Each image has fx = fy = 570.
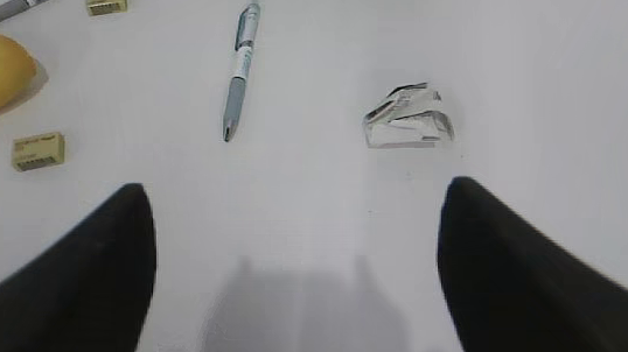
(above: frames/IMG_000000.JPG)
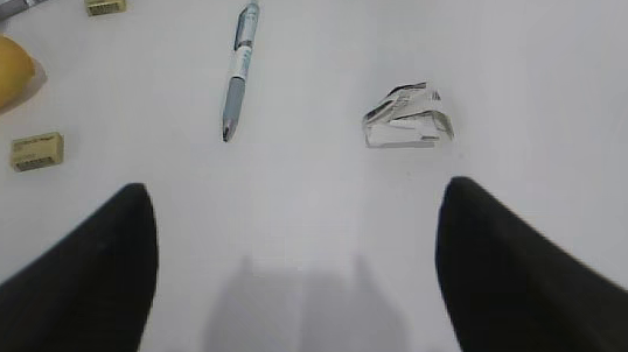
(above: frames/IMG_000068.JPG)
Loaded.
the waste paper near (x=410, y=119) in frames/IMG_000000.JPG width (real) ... 56 mm
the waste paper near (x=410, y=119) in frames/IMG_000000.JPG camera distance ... 402 mm
